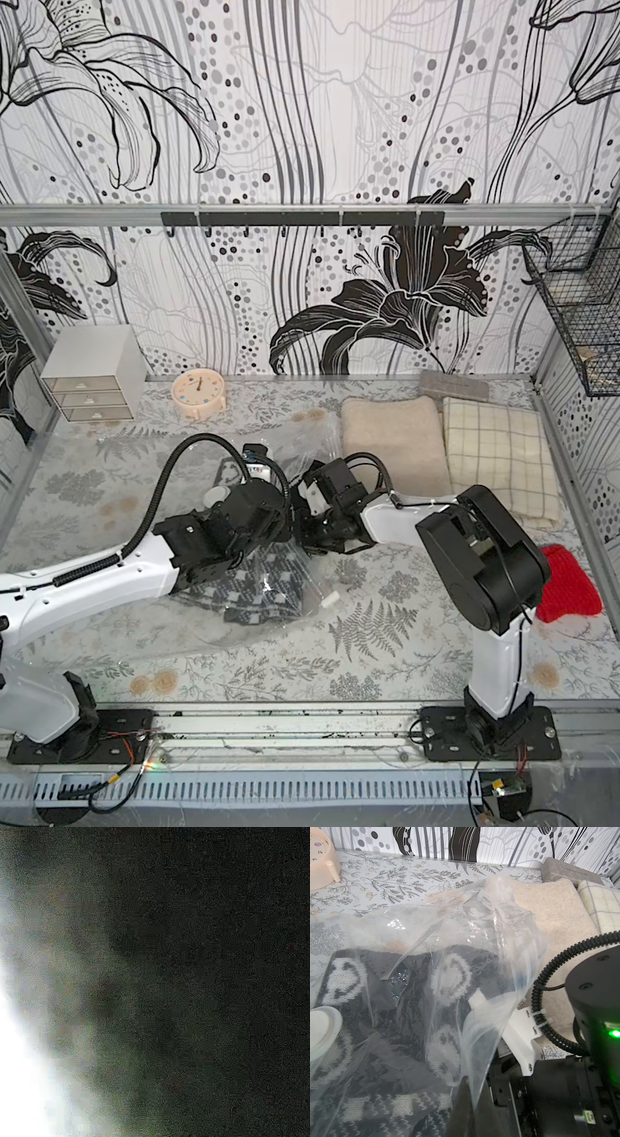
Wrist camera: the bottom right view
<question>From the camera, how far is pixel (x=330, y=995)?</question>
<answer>9.2 inches from the camera.</answer>
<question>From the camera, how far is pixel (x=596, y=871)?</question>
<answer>21.6 inches from the camera.</answer>
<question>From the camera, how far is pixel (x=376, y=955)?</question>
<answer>10.4 inches from the camera.</answer>
